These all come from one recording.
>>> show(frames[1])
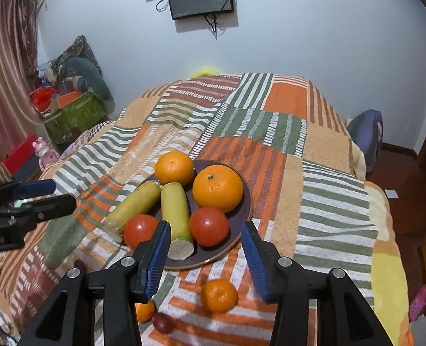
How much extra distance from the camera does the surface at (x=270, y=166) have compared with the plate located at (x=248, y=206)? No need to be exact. ~8cm
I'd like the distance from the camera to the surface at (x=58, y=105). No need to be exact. ~99cm
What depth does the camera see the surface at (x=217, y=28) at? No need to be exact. ~96cm
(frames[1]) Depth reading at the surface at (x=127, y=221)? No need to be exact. ~21cm
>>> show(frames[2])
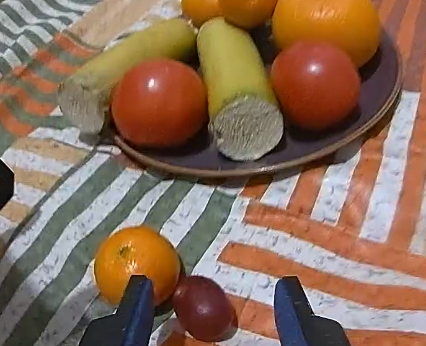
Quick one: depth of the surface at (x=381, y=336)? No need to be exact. ~12cm
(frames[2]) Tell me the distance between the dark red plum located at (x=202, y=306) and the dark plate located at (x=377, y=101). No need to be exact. ~14cm
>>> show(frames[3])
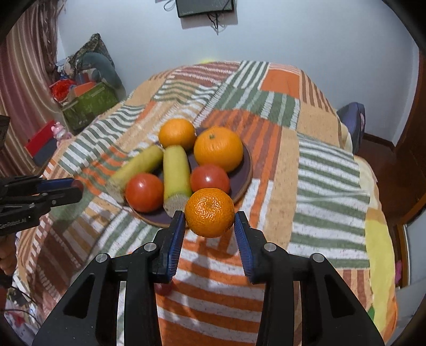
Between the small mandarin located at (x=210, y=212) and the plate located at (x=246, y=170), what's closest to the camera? the small mandarin
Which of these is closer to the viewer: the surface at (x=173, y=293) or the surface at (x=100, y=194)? the surface at (x=173, y=293)
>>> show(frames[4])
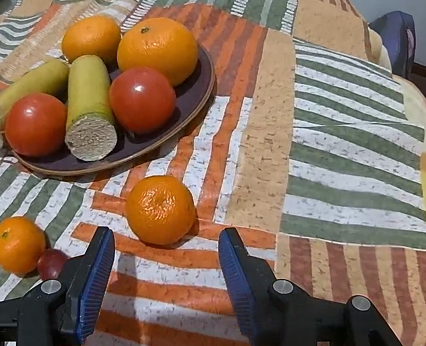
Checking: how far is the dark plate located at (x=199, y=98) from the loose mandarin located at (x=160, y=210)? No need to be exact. ~10cm
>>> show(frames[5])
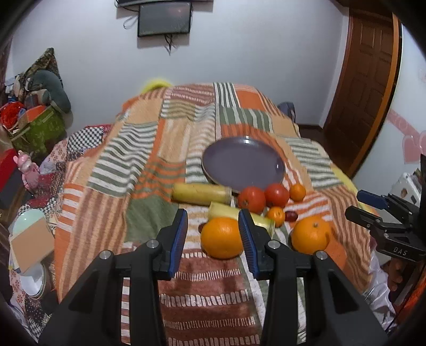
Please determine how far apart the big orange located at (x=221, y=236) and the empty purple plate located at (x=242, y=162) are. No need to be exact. ~23cm
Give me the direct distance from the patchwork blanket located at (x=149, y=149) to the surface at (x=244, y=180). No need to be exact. ~27cm
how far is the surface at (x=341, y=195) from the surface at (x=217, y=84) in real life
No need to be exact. ~70cm
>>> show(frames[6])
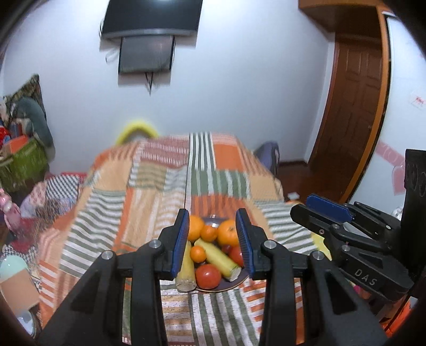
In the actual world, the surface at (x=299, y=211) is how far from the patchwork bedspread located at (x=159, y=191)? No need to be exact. ~42cm
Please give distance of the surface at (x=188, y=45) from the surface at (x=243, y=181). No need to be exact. ~114cm
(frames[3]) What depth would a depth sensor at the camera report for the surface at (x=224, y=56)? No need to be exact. ~100cm
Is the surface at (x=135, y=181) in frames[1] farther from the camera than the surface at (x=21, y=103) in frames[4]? yes
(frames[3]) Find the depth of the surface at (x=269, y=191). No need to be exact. ~20cm
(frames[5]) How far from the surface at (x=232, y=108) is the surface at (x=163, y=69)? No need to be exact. ~92cm
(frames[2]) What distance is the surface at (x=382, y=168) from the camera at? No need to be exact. ~17cm
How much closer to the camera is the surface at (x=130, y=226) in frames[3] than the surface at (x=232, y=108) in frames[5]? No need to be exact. 40cm
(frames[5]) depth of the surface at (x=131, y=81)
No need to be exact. ~108cm
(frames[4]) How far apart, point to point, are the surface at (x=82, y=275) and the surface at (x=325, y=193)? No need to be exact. ~15cm
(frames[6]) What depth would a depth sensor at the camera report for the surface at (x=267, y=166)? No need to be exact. ~151cm
